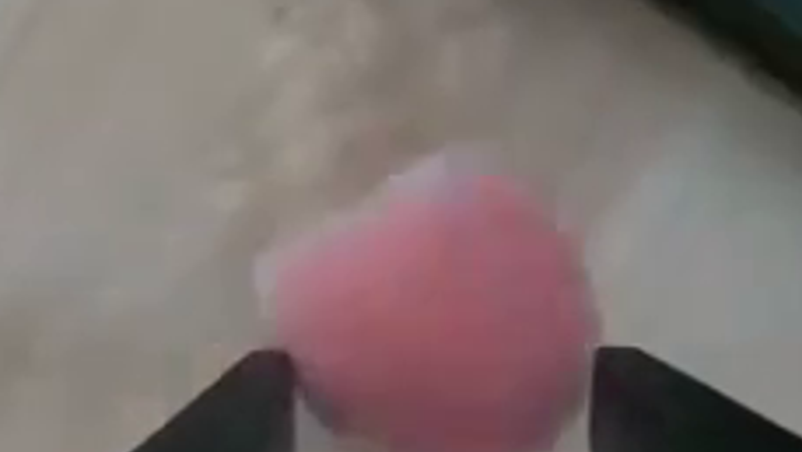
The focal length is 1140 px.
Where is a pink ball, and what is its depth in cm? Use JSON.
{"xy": [429, 292], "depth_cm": 12.5}
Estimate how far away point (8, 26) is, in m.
0.13
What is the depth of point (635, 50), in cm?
13.1
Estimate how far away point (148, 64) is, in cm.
13.3
